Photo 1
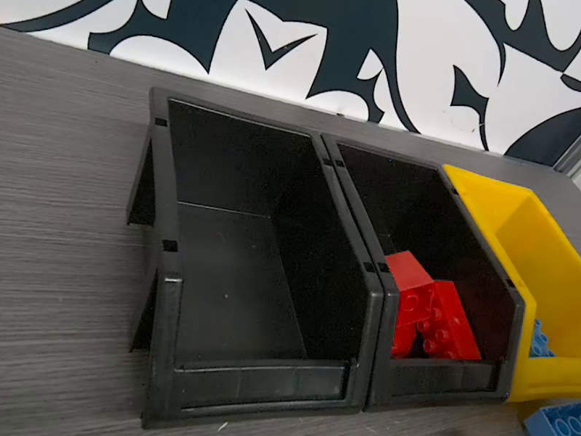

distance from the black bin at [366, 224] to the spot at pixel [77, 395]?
My estimate is 7.3 inches.

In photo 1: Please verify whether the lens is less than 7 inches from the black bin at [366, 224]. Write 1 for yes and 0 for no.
0

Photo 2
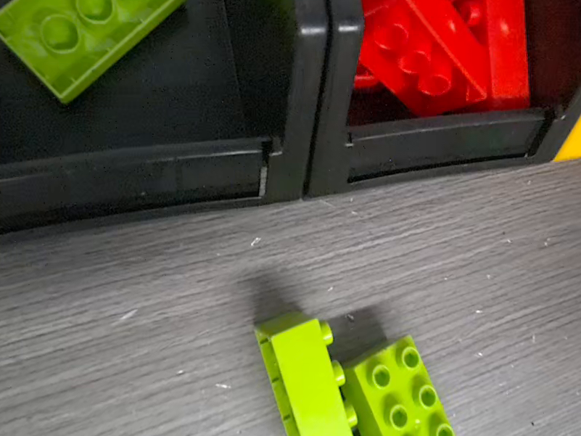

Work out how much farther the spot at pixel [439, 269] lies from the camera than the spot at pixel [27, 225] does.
Around 2.9 inches deeper.

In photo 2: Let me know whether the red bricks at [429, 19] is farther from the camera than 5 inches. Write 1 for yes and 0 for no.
1

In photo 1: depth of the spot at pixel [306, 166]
Maybe 13.9 inches.

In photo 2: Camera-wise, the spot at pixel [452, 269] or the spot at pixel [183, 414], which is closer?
Looks like the spot at pixel [183, 414].

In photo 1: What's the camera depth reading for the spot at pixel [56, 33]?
It's roughly 19.5 inches from the lens.

